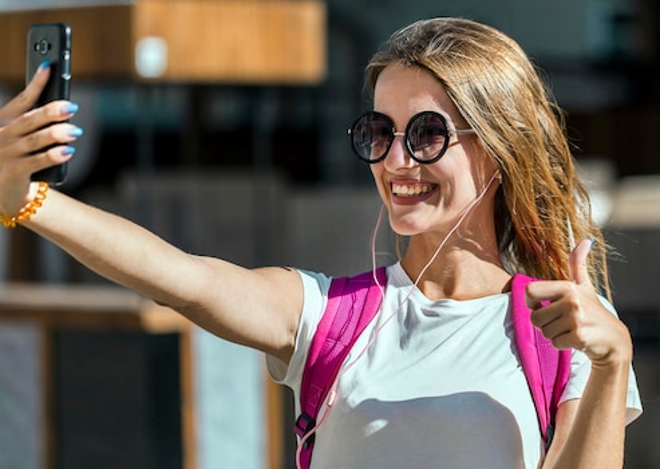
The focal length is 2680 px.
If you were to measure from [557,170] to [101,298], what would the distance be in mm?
8621

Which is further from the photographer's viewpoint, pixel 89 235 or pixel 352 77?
pixel 352 77

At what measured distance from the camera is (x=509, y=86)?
3.60 m

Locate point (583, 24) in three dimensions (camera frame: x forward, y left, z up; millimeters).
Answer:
(31572, -2974, 2463)

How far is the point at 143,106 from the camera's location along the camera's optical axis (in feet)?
41.2

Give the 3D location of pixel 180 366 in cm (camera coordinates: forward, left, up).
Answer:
(1135, 63, -56)

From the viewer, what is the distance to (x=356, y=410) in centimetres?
350

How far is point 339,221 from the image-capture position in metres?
18.9

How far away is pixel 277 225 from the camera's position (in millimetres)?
19935

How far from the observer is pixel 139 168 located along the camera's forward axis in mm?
12394

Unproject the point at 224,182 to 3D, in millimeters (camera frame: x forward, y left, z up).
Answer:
(21316, 840, 409)

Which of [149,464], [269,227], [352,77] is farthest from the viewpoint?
[352,77]

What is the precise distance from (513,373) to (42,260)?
38.9 ft

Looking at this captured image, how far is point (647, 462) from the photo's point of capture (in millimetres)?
11711

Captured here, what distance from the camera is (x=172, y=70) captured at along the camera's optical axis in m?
11.8

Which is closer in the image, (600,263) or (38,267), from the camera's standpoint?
(600,263)

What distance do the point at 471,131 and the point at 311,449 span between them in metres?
0.48

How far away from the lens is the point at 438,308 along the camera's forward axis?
3.64 meters

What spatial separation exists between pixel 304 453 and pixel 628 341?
1.82 ft

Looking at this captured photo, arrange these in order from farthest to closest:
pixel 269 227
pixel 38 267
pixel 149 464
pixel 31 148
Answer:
pixel 269 227, pixel 38 267, pixel 149 464, pixel 31 148

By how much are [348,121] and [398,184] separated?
2417 centimetres

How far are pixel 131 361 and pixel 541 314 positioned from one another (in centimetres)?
815

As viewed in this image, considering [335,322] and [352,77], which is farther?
[352,77]
